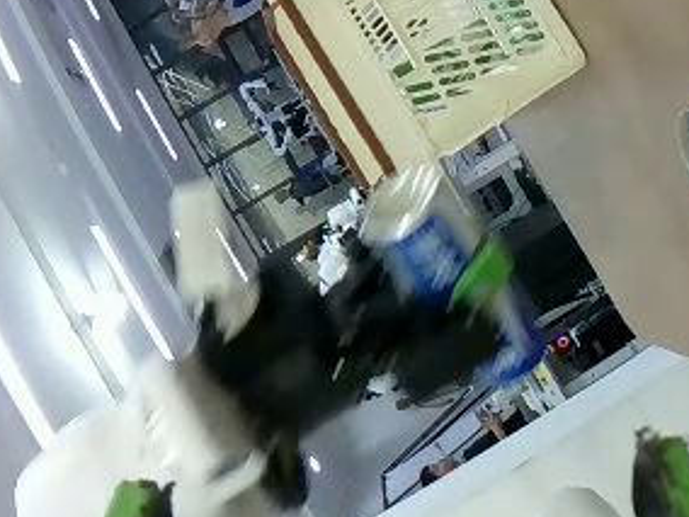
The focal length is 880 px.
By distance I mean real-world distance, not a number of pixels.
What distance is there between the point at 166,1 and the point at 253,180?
143.1cm

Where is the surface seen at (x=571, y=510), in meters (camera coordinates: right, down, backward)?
(0.252, 0.286, -0.923)

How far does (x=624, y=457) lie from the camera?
1.924m

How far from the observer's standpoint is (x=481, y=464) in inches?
81.46

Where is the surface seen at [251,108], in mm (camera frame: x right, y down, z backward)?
(-661, -1047, -5970)

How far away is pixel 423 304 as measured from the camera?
0.447 meters

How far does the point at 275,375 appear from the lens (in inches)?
18.07

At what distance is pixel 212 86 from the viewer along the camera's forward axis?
19.479 ft

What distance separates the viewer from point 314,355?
461 millimetres

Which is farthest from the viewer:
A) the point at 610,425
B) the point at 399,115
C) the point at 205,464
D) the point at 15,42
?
the point at 15,42

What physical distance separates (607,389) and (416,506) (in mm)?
553

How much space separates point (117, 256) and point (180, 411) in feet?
17.712

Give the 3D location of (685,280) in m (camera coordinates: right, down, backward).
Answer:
(0.332, 0.023, -0.799)

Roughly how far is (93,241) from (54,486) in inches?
199.16

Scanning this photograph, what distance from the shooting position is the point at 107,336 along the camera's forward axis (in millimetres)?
4808

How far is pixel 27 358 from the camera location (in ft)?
12.121

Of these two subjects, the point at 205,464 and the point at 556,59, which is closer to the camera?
the point at 205,464

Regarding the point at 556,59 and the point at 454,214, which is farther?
the point at 556,59

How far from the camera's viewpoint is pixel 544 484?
1.921 m

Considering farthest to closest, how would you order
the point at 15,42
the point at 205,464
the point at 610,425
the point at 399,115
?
the point at 15,42, the point at 610,425, the point at 399,115, the point at 205,464

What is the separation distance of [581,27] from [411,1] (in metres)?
0.148

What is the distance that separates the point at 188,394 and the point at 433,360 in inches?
4.95

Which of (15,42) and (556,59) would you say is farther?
(15,42)
